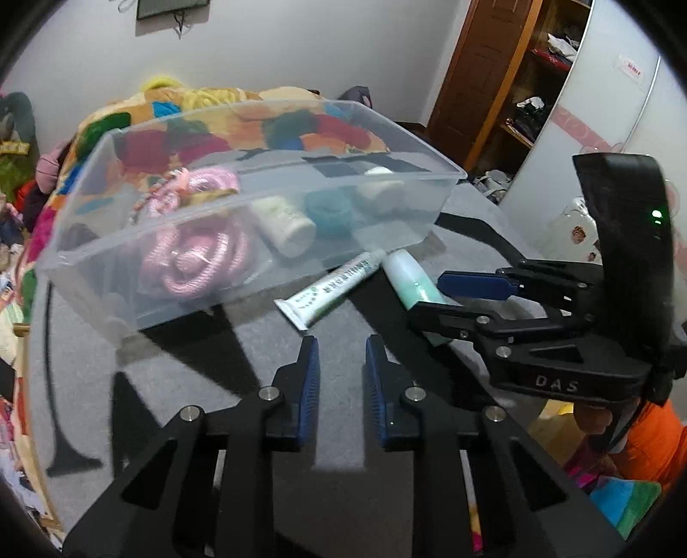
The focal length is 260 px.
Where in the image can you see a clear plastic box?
(301, 202)

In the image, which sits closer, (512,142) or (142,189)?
(142,189)

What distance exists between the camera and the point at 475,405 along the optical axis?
0.442ft

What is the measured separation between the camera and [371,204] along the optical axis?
0.146m

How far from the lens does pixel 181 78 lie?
3.086 ft

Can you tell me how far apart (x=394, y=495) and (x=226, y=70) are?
1.775 metres

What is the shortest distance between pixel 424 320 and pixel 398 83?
88.71 inches

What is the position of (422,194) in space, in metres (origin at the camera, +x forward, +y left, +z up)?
(0.164, -0.052, 0.056)

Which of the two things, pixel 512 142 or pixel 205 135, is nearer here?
pixel 205 135

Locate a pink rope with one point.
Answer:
(193, 262)

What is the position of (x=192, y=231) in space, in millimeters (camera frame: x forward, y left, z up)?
(97, 64, 19)

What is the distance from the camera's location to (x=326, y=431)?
0.116 metres

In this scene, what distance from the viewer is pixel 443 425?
6.1 cm

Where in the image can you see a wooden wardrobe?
(494,86)

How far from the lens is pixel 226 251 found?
117 mm

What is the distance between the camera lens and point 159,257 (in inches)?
3.76

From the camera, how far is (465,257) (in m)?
0.219

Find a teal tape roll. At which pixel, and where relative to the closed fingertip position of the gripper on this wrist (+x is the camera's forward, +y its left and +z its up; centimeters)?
[331,210], offset (0.4, 0.6, 7.0)

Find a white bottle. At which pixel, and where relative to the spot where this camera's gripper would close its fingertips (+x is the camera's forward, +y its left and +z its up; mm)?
[286,225], offset (-4, 28, 60)

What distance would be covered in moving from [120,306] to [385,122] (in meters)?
0.250

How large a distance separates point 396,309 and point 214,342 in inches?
4.50

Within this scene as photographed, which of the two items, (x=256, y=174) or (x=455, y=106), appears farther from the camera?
(x=455, y=106)

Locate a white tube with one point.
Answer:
[331,288]
